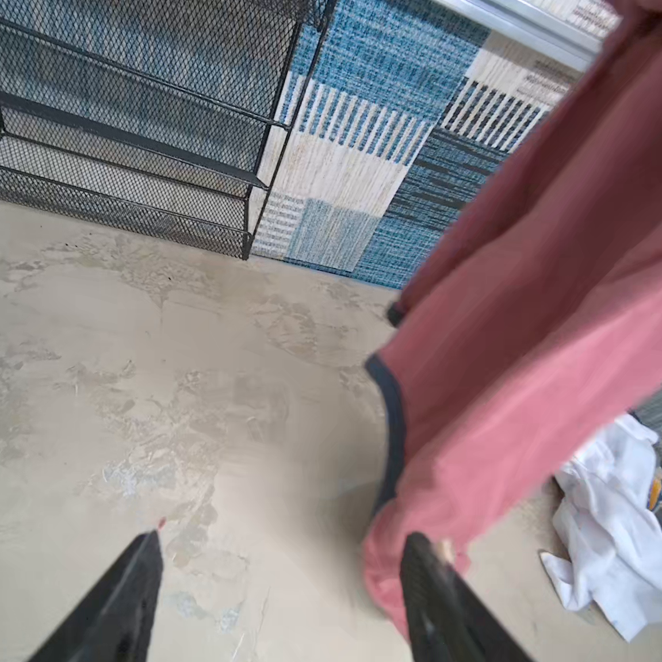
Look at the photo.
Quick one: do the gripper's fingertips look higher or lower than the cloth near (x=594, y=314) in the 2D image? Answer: lower
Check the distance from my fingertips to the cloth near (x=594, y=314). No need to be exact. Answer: approximately 18 centimeters
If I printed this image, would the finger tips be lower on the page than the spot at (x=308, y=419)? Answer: yes
